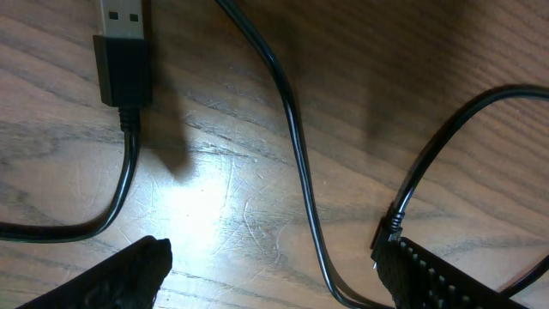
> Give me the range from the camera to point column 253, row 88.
Estimated at 10.4 cm.
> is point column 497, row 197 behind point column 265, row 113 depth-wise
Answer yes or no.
yes
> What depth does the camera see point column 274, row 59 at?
The depth is 9.9 cm.
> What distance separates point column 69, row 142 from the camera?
10.2 cm or so.
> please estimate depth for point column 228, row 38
Approximately 9.5 cm.
